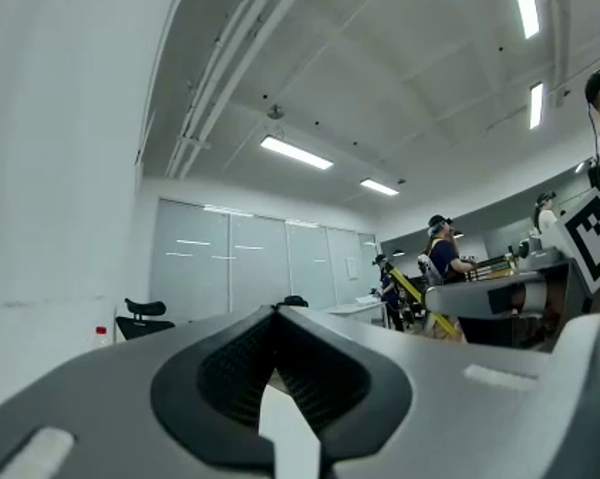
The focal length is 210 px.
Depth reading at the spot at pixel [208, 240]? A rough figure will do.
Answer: 2.8 m.
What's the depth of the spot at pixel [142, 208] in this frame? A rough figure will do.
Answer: 2.2 m.
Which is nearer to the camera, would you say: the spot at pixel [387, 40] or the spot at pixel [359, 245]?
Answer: The spot at pixel [387, 40].
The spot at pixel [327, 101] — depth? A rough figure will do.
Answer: 2.8 m.
